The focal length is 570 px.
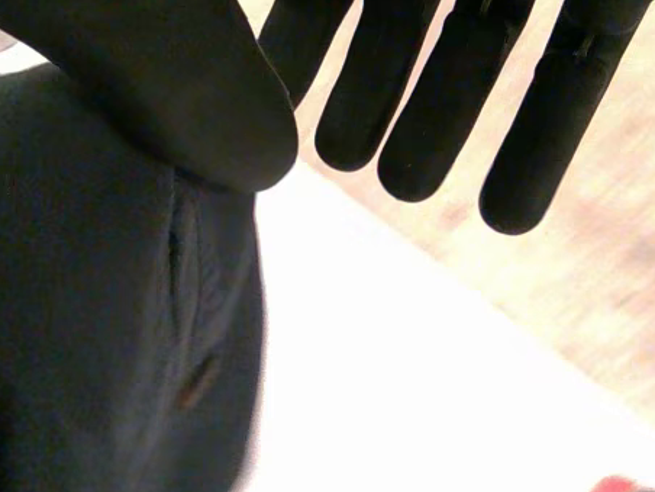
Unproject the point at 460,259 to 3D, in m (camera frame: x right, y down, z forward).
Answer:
(0.158, 0.015, 0.682)

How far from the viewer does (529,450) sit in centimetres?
45.6

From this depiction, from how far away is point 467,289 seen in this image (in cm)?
67.9

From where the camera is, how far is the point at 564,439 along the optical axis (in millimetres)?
501

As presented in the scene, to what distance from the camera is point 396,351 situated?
1.558 feet

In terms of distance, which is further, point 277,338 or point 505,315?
point 505,315

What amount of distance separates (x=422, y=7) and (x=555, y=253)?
0.549 m

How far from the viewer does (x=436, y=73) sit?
5.25 inches

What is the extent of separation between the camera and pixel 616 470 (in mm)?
499

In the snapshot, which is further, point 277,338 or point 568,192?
point 568,192

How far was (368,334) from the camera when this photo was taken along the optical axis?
0.477 metres

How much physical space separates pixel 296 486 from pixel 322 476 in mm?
20

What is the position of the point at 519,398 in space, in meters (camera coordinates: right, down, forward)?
(0.174, 0.137, 0.520)

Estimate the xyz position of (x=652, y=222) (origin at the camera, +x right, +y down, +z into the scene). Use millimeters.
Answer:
(336, -24, 580)

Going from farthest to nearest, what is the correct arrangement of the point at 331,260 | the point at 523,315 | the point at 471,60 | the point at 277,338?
the point at 523,315, the point at 331,260, the point at 277,338, the point at 471,60

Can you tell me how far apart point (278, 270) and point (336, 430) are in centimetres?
16.1

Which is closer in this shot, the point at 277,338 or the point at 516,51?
the point at 277,338

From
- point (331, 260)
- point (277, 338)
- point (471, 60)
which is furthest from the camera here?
point (331, 260)

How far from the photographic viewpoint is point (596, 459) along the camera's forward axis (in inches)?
19.62

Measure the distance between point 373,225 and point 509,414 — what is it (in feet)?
0.931

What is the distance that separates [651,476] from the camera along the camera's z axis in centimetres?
52.6

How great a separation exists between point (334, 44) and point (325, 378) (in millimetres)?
458

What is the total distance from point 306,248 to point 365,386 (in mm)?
169
